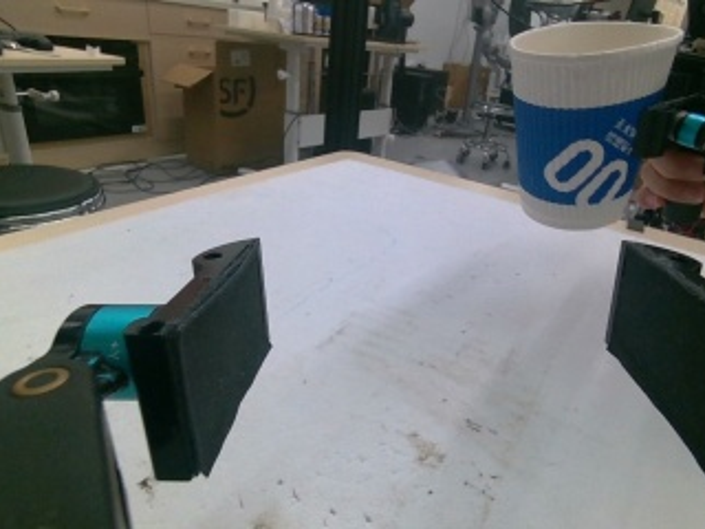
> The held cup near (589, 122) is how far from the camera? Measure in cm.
20.8 centimetres
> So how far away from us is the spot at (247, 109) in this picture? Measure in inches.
100.5 inches
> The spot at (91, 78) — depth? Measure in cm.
245.7 centimetres
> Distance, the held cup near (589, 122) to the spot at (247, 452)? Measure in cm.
21.1 centimetres
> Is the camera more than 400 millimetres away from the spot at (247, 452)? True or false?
false
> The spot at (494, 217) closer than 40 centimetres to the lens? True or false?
false
